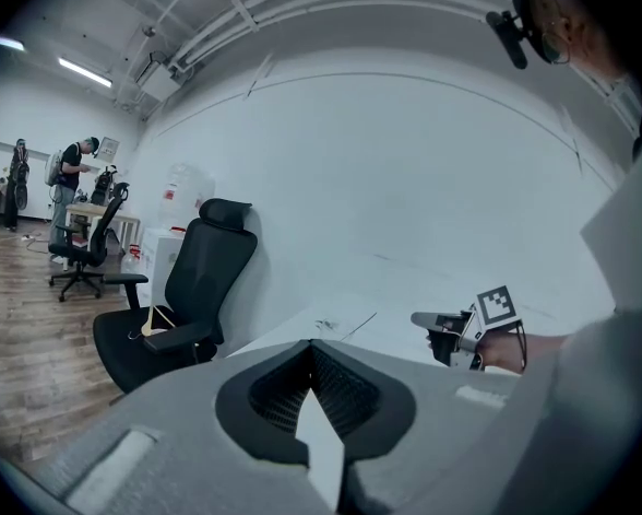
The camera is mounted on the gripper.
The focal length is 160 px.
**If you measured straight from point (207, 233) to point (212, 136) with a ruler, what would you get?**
1020 mm

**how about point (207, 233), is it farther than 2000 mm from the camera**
no

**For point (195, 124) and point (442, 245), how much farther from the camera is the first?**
641 mm

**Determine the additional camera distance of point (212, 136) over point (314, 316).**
439 mm

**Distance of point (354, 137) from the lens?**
717 mm

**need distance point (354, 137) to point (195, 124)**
1826 mm

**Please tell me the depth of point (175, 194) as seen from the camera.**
807 mm

